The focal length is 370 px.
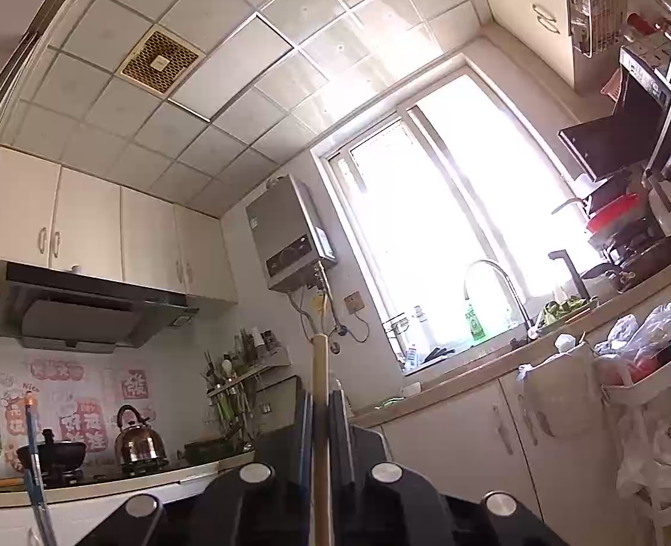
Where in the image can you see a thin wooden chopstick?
[322,510]

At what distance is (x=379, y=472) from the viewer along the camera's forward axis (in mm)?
77

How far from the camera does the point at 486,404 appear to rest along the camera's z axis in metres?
0.861

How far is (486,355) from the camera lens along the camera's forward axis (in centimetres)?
138.8

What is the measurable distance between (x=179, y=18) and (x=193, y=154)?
0.844 meters

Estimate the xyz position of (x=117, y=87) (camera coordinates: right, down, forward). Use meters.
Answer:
(-0.957, -0.870, 1.278)

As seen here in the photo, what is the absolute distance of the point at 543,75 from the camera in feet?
4.524

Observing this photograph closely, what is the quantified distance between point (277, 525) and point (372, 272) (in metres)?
1.756

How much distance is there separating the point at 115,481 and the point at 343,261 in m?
1.418

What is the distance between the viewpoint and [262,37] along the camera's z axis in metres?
1.380

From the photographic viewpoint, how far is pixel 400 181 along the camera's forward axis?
1.906m

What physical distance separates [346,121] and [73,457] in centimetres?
215.9

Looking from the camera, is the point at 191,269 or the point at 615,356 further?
the point at 191,269

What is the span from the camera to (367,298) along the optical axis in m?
1.725

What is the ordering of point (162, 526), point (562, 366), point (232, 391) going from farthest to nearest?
point (232, 391)
point (562, 366)
point (162, 526)

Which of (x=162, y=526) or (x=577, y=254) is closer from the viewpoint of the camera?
(x=162, y=526)

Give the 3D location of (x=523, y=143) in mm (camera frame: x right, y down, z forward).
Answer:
(930, -663, 1571)

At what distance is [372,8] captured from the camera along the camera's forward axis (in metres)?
1.405
